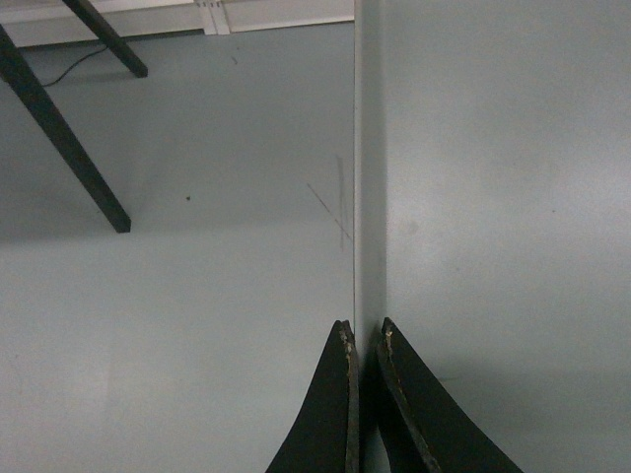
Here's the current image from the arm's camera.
Let me know the depth of the surface at (584, 70). I need it in metres. Answer: ~0.126 m
Could you estimate how far the surface at (171, 414) is from the camera? I need it in metres. Answer: ~0.864 m
Give me the range from the camera to the surface at (390, 381). I need it in metres. Answer: ~0.078 m
I'm trying to figure out if the surface at (510, 332) or the surface at (540, 77) is closer to the camera. Which? Answer: the surface at (510, 332)
Is the surface at (453, 241) out past 0.2 m from the camera? (yes/no) Answer: no
From the surface at (510, 332), how far is the surface at (540, 77)? I need it in metres. Answer: ~0.082 m
Need depth of the surface at (193, 391) from the camera. I need it in metres. Answer: ~0.881 m
Please compute the straight-line distance between the surface at (171, 414) and the surface at (193, 391). I need it in metres. Answer: ~0.064 m
